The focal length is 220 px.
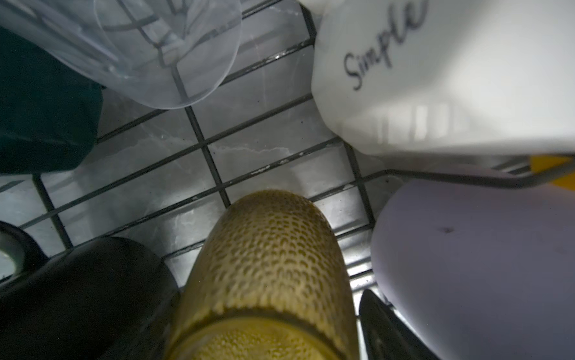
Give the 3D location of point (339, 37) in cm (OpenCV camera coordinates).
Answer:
(1.6, -4.1, 6.7)

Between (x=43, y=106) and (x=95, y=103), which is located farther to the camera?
(x=95, y=103)

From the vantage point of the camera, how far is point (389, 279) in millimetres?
108

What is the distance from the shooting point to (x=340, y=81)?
0.075m

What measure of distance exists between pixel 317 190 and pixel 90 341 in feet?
0.433

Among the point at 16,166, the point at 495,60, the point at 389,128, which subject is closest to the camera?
the point at 495,60

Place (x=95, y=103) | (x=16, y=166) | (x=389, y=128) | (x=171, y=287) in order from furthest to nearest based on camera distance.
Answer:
(x=171, y=287) > (x=95, y=103) > (x=16, y=166) > (x=389, y=128)

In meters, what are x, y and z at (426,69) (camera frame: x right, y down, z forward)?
(0.025, -0.019, 0.042)

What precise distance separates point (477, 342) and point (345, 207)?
0.090m

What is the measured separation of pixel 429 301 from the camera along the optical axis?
8.3cm

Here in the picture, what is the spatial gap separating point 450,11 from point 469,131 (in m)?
0.024

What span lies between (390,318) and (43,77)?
0.165m

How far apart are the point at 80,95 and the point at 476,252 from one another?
179mm

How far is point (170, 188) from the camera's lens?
14.5 centimetres

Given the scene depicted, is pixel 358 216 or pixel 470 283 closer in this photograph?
pixel 470 283

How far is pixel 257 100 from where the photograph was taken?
139 mm

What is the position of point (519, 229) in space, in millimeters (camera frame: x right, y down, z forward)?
(68, 13, 69)

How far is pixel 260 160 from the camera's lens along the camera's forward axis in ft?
0.476

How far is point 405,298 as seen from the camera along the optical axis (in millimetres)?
96

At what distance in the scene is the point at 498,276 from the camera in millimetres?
64

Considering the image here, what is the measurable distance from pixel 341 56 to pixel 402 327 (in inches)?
3.28

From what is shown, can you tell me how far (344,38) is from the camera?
0.063 m

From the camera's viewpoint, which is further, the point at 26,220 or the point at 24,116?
the point at 26,220
